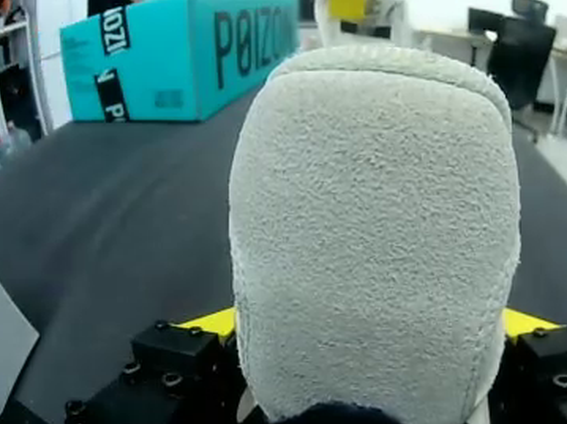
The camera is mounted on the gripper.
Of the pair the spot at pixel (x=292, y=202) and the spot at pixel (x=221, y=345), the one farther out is the spot at pixel (x=221, y=345).
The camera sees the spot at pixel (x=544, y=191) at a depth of 8.7 inches.
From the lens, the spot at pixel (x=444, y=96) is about 2.1 inches away.
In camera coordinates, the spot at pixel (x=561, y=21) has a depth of 78.2 inches.
